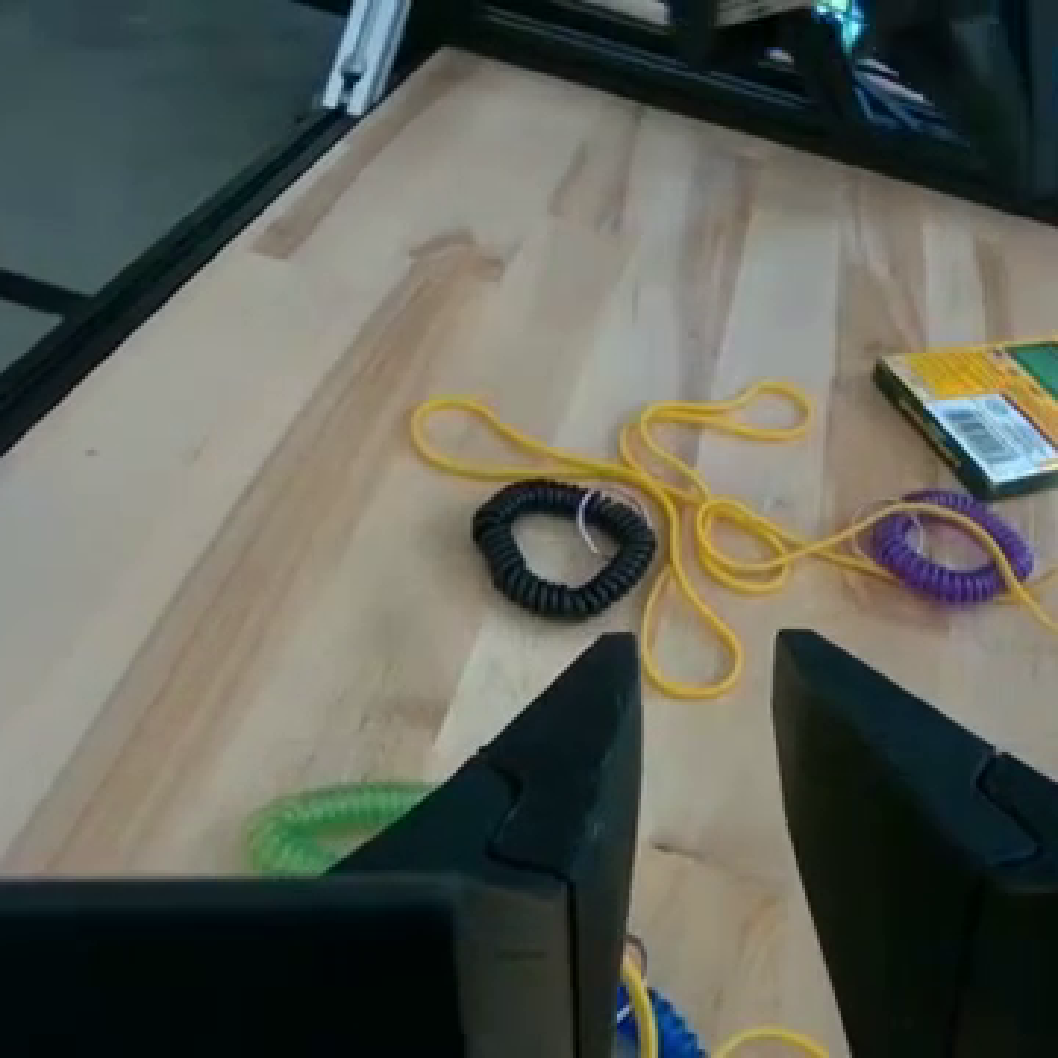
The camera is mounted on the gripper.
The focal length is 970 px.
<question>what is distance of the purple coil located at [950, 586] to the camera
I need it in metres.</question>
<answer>Roughly 0.297 m from the viewpoint.</answer>
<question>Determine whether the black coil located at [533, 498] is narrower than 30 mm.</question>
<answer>nope</answer>
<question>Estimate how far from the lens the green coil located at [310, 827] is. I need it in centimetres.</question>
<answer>I'd estimate 20.3 cm.</answer>
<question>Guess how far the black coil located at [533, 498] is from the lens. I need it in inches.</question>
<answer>11.2 in.</answer>
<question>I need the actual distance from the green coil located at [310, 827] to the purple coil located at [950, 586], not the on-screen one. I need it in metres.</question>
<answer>Roughly 0.196 m in a straight line.</answer>
